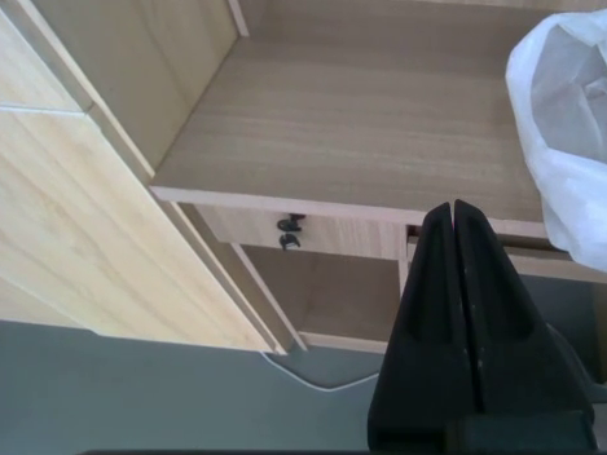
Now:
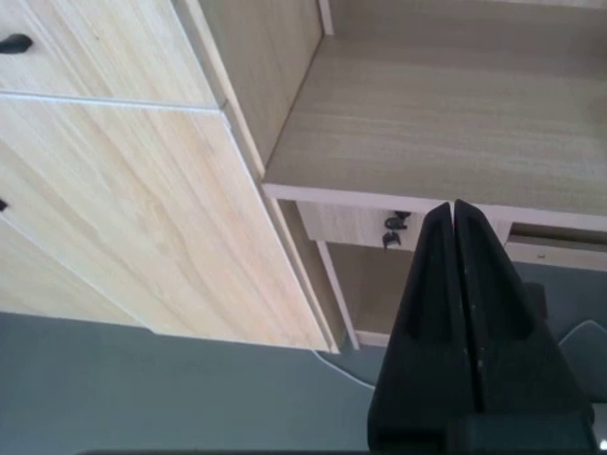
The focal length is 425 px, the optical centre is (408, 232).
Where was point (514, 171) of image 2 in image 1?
[404, 172]
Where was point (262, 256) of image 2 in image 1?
[175, 258]
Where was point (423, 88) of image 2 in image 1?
[329, 90]
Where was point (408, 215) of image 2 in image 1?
[302, 217]
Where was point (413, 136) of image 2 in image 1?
[309, 138]
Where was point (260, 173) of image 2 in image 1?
[150, 176]
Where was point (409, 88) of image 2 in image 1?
[315, 90]
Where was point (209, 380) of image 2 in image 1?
[155, 382]
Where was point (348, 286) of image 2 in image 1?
[284, 287]
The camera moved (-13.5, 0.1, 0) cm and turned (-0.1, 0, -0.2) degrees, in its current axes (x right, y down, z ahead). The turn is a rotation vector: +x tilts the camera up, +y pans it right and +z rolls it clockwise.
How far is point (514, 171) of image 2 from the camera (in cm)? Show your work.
In image 1: (404, 172)
Lens distortion: small
Without the rotation = (404, 172) rotated by (0.1, 0, 0.2) degrees = (404, 171)
Disparity in x = 404 - 514 = -110 px
Pixels from centre = 404 - 408 = -4 px
Depth = (focal length * move right - pixels from centre * move ahead) / disparity = (425 * (-13.5) - (-4) * 0) / (-110) = (-5737.5 - 0) / (-110) = -5737.5 / (-110) = 52.2 cm
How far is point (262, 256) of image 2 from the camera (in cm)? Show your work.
In image 1: (175, 258)
Lens distortion: small
Without the rotation = (175, 258) rotated by (0.1, 0, 0.2) degrees = (175, 256)
Disparity in x = 175 - 262 = -87 px
Pixels from centre = 175 - 408 = -233 px
Depth = (focal length * move right - pixels from centre * move ahead) / disparity = (425 * (-13.5) - (-233) * 0) / (-87) = (-5737.5 - 0) / (-87) = -5737.5 / (-87) = 65.9 cm
